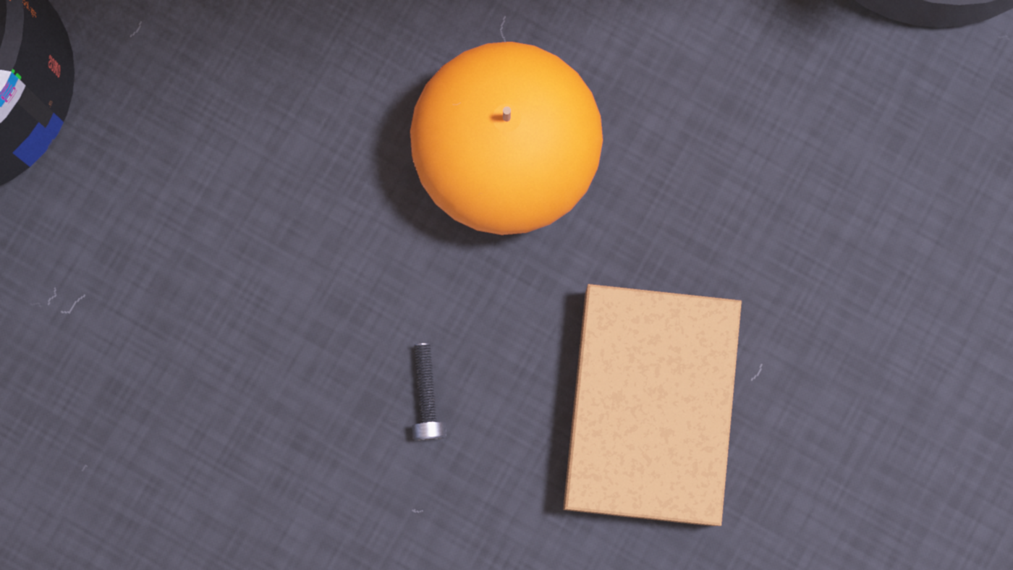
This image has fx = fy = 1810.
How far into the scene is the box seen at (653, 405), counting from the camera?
roughly 60.1 centimetres
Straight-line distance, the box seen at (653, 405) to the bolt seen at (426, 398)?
roughly 7.7 centimetres
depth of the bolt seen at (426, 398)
roughly 61.4 centimetres
